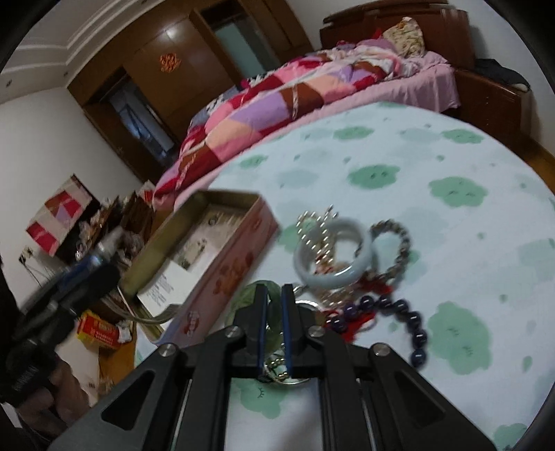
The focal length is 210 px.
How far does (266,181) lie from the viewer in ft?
1.084

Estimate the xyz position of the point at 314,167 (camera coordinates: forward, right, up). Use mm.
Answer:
(299, 64, 102)

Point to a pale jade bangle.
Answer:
(334, 251)

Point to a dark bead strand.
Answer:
(399, 312)

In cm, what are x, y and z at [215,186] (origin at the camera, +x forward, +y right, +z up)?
(39.9, -10.8, 9.8)

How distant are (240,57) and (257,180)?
404.8 cm

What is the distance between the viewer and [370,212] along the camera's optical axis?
205 millimetres

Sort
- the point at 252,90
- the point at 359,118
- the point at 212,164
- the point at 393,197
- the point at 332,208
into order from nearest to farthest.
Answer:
the point at 393,197 < the point at 332,208 < the point at 359,118 < the point at 212,164 < the point at 252,90

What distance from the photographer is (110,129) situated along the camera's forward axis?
2.436 m

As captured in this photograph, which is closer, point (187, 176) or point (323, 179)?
point (323, 179)

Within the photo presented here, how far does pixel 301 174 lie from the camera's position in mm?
303

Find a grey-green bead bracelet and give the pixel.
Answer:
[399, 239]

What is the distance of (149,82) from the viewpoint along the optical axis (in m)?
2.151

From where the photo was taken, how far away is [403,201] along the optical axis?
19.1 cm

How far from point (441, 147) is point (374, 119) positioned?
141 millimetres

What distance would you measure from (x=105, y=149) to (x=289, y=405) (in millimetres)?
3627

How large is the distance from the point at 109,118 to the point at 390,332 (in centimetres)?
431.3

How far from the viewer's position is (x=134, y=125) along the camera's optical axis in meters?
3.301

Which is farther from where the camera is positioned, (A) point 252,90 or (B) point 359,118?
(A) point 252,90

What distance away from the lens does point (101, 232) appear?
149.2 cm
